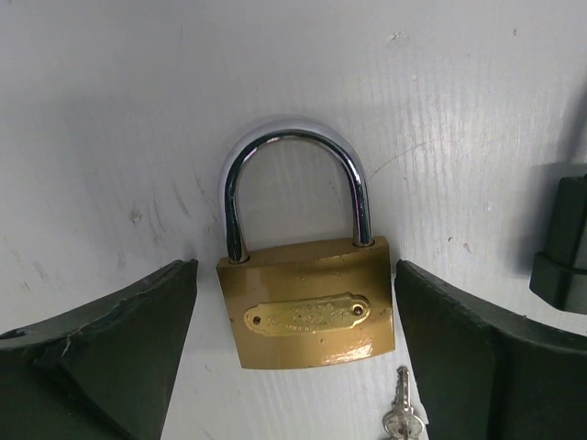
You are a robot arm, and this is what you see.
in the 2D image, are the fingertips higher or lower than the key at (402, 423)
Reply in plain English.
The fingertips are higher in the 2D image.
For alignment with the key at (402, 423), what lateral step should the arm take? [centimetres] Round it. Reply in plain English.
Lining my fingers up with the key at (402, 423) takes a sideways move of 6 centimetres to the right.
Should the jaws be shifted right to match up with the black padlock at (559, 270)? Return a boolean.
True
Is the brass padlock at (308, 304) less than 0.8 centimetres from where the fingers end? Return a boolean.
False
